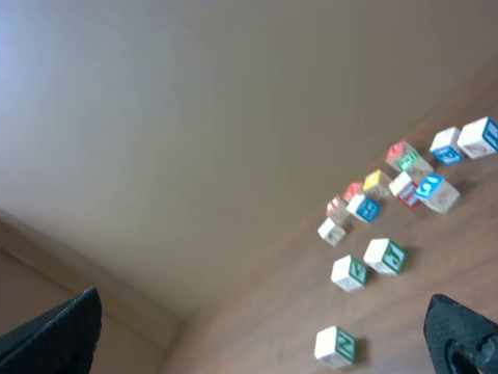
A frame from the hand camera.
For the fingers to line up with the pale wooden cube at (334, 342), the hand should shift 7.5cm to the right.
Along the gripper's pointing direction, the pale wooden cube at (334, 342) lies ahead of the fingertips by 18.5cm.
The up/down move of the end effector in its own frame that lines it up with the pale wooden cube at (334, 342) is 22.9cm down.
